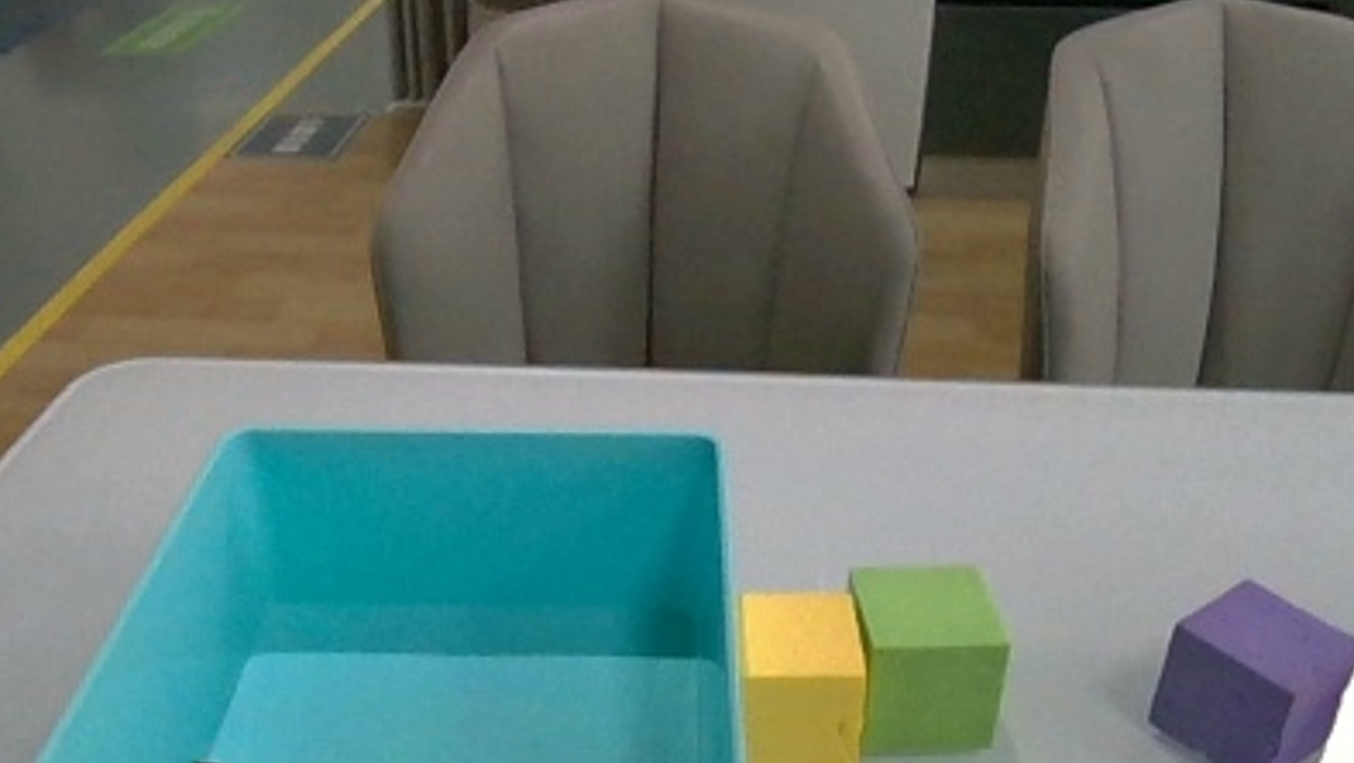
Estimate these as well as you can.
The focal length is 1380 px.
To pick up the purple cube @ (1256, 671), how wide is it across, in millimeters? 80
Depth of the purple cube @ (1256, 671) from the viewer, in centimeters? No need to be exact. 58
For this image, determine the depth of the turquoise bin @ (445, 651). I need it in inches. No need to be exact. 27
